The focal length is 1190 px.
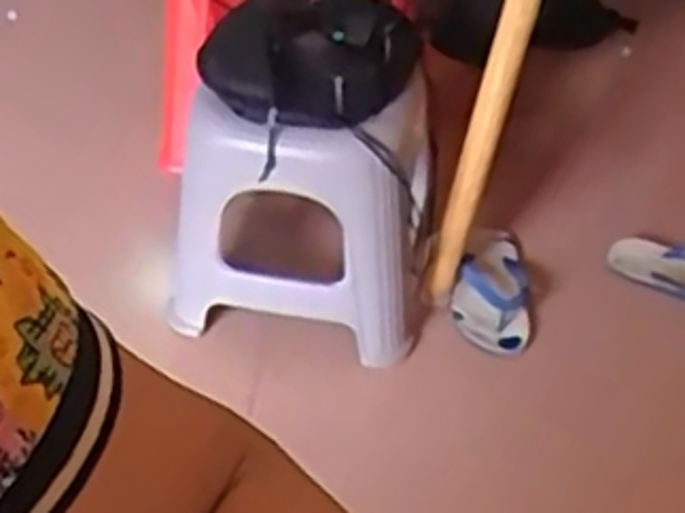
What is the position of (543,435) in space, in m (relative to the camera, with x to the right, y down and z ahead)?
(0.253, 0.225, 1.518)

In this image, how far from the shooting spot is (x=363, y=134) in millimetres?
1320

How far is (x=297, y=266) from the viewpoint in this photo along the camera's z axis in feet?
4.98

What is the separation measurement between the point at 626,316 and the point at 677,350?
0.250ft

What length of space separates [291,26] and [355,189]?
0.755ft

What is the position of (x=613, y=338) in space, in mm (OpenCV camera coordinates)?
(351, 105, 1562)

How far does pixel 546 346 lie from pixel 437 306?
151mm

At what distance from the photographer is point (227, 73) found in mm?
1345

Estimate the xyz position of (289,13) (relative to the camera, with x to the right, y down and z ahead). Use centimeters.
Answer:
(-6.3, -28.9, 140.1)

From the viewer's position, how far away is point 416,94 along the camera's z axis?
1436 mm

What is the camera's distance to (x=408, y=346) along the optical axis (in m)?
1.50

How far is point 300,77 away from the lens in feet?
4.42

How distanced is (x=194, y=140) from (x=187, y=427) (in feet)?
3.64

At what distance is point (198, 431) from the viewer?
0.33 metres

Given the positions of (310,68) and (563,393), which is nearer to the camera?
(310,68)

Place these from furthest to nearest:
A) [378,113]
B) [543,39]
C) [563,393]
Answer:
1. [543,39]
2. [563,393]
3. [378,113]

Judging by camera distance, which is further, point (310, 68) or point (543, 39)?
point (543, 39)

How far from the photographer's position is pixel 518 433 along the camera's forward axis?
1528 millimetres

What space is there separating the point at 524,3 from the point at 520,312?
0.39 metres

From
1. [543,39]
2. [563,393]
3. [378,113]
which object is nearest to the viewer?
[378,113]

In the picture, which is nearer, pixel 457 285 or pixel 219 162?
pixel 219 162

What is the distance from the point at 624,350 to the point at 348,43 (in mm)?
539

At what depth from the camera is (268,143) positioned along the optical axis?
4.316 feet
